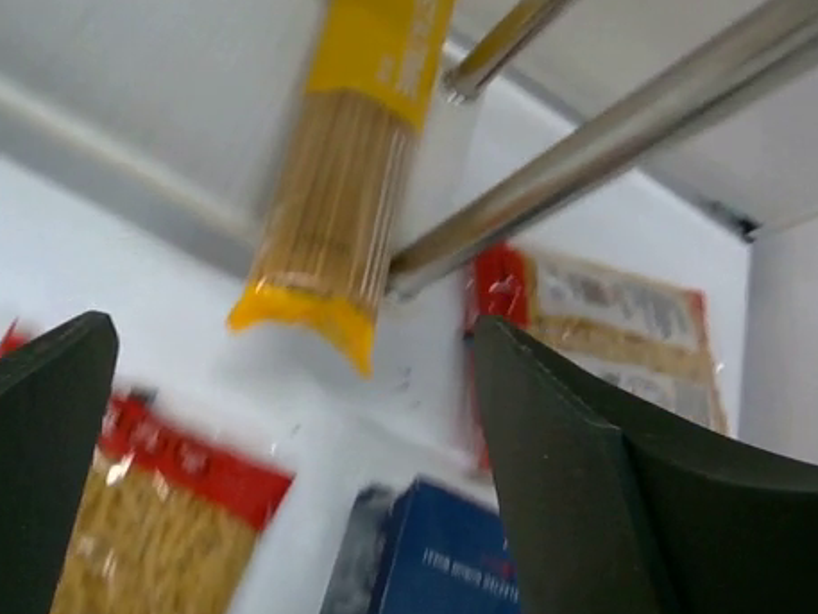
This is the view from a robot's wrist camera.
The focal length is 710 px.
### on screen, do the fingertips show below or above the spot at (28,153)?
below

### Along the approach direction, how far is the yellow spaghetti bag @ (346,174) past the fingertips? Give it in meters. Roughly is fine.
0.19 metres

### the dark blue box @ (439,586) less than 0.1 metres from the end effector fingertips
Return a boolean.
false

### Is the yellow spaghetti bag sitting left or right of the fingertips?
right

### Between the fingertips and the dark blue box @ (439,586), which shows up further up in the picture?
the fingertips

